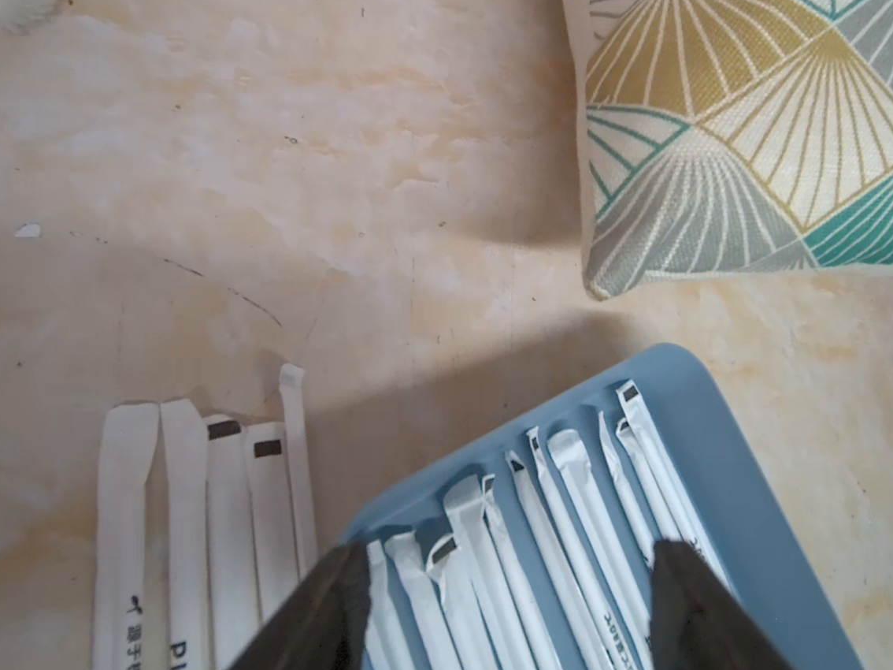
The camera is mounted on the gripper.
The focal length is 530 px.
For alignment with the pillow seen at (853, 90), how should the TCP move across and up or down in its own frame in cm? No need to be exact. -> right 14, up 5
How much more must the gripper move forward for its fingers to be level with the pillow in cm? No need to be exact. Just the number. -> 16
